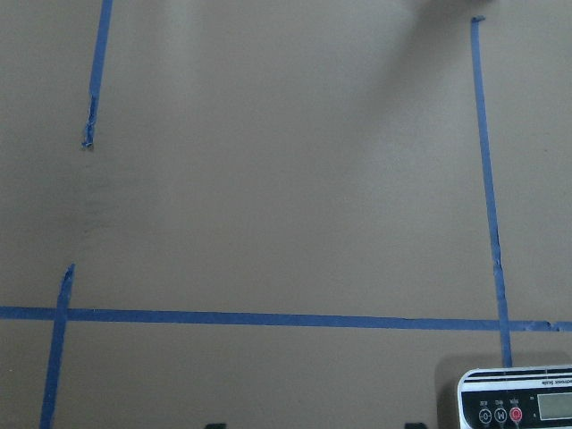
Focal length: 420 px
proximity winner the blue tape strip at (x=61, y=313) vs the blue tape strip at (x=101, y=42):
The blue tape strip at (x=61, y=313)
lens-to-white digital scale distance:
370 mm
